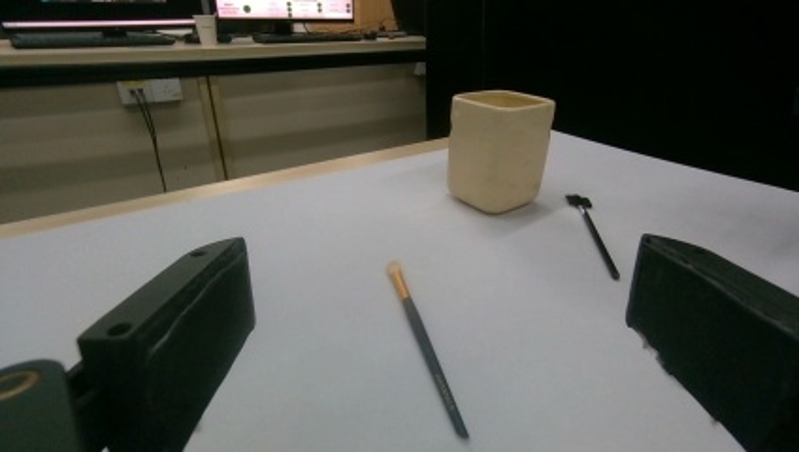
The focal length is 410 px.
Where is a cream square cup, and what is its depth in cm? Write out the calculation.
Pixel: (500, 147)
Edge pixels: (450, 149), (546, 155)
Span in pixels = sqrt((546 - 450)**2 + (155 - 149)**2) = 96 px
True span ~ 9.7 cm
Distance = focal length * true span / span in pixels = 410 * 9.7 / 96 = 41.4 cm
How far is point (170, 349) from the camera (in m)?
0.060
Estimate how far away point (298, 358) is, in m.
0.247
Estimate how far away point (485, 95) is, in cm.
44.6
